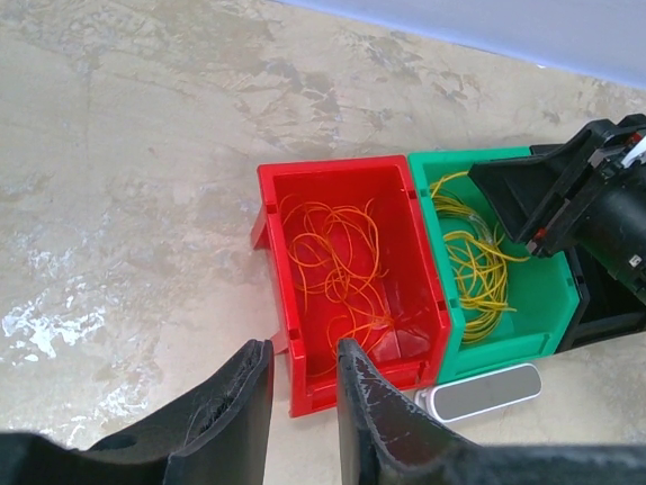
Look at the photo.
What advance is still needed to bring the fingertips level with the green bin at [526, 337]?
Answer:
Approx. 15.2 centimetres.
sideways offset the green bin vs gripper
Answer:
Right: 17.5 centimetres.
